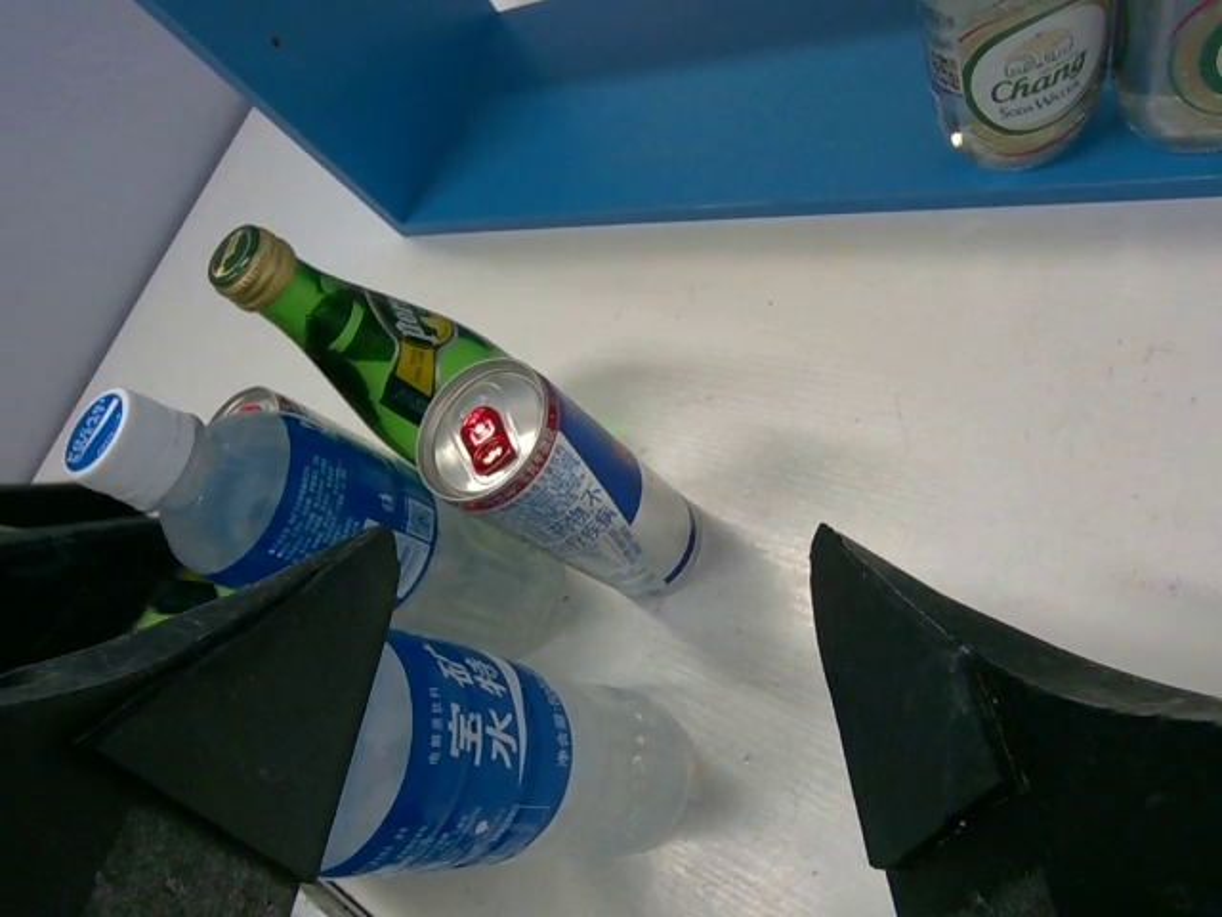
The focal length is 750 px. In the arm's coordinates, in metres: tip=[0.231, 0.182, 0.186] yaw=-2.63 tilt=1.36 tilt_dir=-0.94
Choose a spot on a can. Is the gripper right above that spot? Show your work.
Can: pixel (510, 453)
Where the gripper would land: (838, 681)
Offset right in the picture ≈ -0.060 m
Offset up in the picture ≈ 0.053 m
Picture right, in the arm's axes = (cos(yaw), sin(yaw)) = (cos(-2.63), sin(-2.63)) = (-0.872, -0.490)
Picture up, in the arm's axes = (-sin(yaw), cos(yaw)) = (0.490, -0.872)
Move = offset right · picture right + offset up · picture up = -0.060 · (-0.872, -0.490) + 0.053 · (0.490, -0.872) = (0.078, -0.017) m
New position = tip + move = (0.231, 0.182) + (0.078, -0.017) = (0.309, 0.165) m
Distance to move = √(0.078² + (-0.017)²) = 0.080 m
Lined up (within 0.02 m)? 0.080 ≥ 0.02, so no
